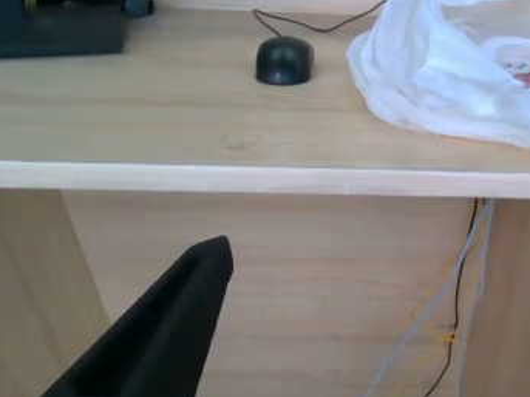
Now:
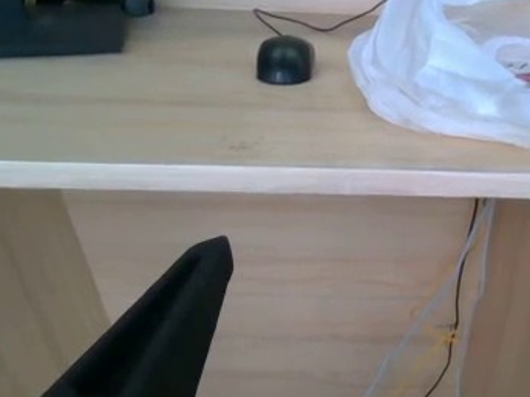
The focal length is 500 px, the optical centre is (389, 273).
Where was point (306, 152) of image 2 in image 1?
[305, 152]
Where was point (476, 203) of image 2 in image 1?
[475, 203]
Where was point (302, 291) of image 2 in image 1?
[301, 291]
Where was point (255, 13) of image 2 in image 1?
[254, 13]
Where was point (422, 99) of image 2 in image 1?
[421, 99]
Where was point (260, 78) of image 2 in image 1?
[259, 78]
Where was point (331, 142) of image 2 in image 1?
[330, 143]
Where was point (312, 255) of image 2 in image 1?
[312, 255]
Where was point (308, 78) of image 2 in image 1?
[307, 78]
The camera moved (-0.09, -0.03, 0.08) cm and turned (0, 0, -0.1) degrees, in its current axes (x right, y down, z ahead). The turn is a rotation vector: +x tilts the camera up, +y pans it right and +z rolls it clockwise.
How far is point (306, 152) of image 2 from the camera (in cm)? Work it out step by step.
In image 1: (305, 152)
Lens distortion: small
With the camera's turn undone = (305, 152) rotated by (0, 0, 0.1) degrees = (305, 152)
Disparity in x = 305 - 306 = -1 px, too small to triangulate
Estimated depth ≈ 33.4 cm
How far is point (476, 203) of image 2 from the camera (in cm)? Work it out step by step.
In image 1: (475, 203)
Lens distortion: small
With the camera's turn undone = (475, 203) rotated by (0, 0, 0.1) degrees = (475, 203)
Disparity in x = 475 - 476 = -1 px, too small to triangulate
Estimated depth ≈ 82.4 cm
